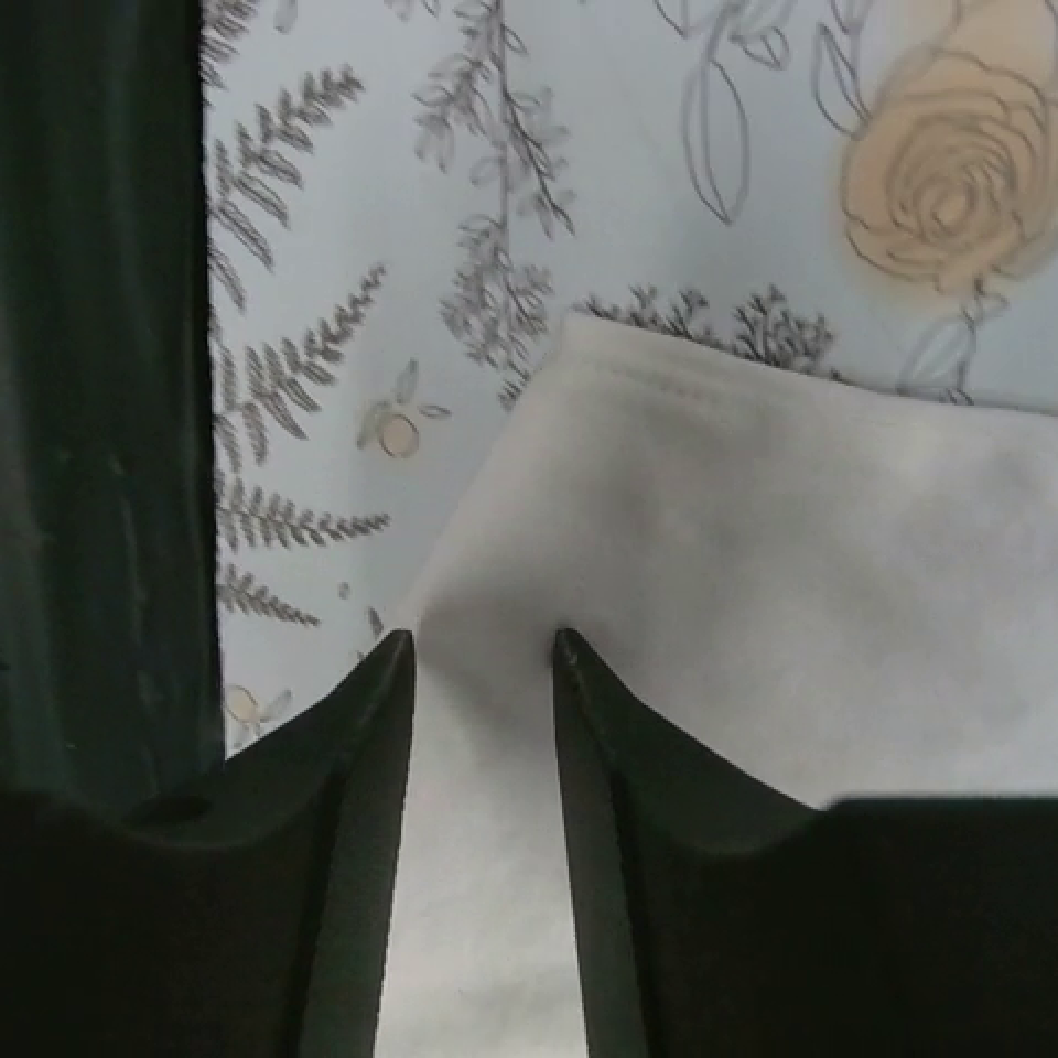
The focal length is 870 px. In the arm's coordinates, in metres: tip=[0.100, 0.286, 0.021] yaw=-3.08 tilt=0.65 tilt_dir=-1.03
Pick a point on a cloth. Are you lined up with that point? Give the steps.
Cloth: pixel (873, 594)
Going straight down, the gripper lands at: (496, 633)
Offset right in the image ≈ 0.061 m
Offset up in the image ≈ 0.016 m
Image right, in the arm's axes = (cos(yaw), sin(yaw)) = (cos(-3.08), sin(-3.08)) = (-0.998, -0.062)
Image up, in the arm's axes = (-sin(yaw), cos(yaw)) = (0.062, -0.998)
Move = offset right × image right + offset up × image up = 0.061 × (-0.998, -0.062) + 0.016 × (0.062, -0.998) = (-0.060, -0.020) m
Goal = tip + move = (0.100, 0.286) + (-0.060, -0.020) = (0.040, 0.266) m
Distance to move = √((-0.060)² + (-0.020)²) = 0.063 m
Lined up (within 0.02 m)? 0.063 ≥ 0.02, so no
